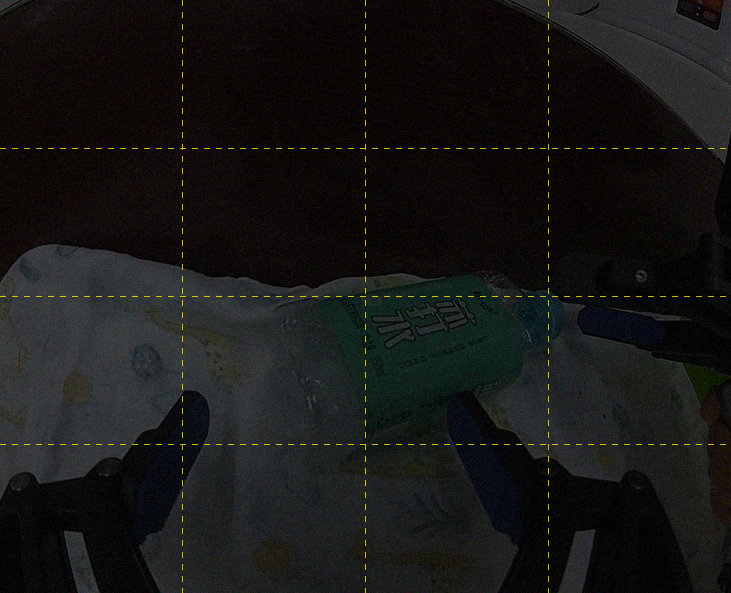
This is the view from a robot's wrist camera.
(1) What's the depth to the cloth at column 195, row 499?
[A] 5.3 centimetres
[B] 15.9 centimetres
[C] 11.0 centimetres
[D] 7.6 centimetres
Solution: [C] 11.0 centimetres
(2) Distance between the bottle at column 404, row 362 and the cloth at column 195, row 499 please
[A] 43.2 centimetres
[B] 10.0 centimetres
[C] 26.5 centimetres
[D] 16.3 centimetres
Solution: [B] 10.0 centimetres
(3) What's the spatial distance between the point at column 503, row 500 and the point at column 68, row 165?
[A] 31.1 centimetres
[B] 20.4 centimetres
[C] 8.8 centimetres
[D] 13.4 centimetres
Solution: [B] 20.4 centimetres
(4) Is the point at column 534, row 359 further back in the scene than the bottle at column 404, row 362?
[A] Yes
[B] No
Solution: [A] Yes
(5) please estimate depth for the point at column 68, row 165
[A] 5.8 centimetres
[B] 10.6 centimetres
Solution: [B] 10.6 centimetres
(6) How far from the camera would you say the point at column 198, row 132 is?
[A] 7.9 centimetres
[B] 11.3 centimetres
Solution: [B] 11.3 centimetres
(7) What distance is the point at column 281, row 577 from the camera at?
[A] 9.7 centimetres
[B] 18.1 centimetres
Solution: [A] 9.7 centimetres
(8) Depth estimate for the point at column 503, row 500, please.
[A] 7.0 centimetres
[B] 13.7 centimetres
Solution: [A] 7.0 centimetres
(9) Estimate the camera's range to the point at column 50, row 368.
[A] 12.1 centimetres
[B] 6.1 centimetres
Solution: [A] 12.1 centimetres
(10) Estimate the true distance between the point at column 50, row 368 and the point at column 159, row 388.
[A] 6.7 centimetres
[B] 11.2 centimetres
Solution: [A] 6.7 centimetres
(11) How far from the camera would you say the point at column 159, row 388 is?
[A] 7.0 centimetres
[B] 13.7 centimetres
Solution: [B] 13.7 centimetres
